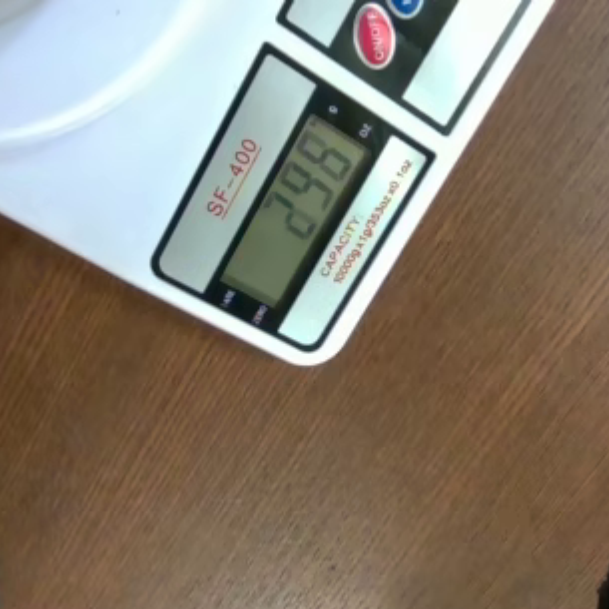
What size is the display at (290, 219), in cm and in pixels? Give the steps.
True span ~ 5.2 cm
Edges: (248, 294), (342, 132)
Span in the image = sqrt((342 - 248)**2 + (294 - 132)**2) = 187 px
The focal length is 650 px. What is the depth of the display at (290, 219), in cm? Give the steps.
Distance from the camera = focal length * true span / span in the image = 650 * 5.2 / 187 = 18.1 cm
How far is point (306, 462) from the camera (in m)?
0.225
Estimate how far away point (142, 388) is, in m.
0.214
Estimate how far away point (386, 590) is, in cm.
24.1
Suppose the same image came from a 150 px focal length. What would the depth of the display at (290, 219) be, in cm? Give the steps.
Distance from the camera = focal length * true span / span in the image = 150 * 5.2 / 187 = 4.2 cm
